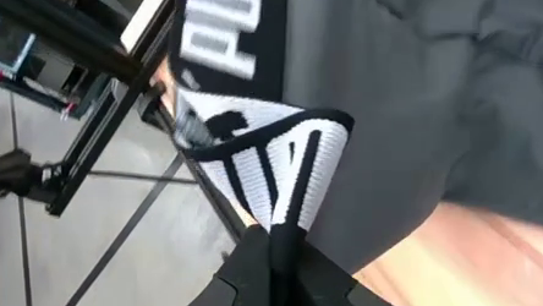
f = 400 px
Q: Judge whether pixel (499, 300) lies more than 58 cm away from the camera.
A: no
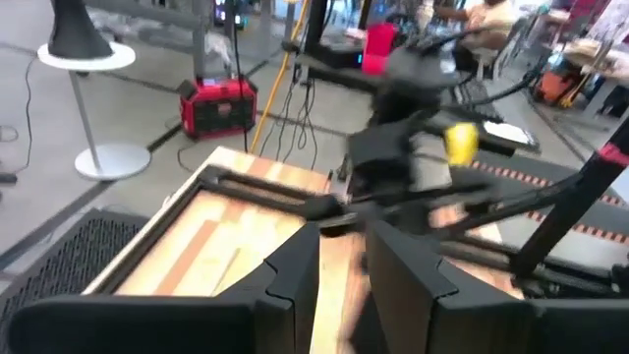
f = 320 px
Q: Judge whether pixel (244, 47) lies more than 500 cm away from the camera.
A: no
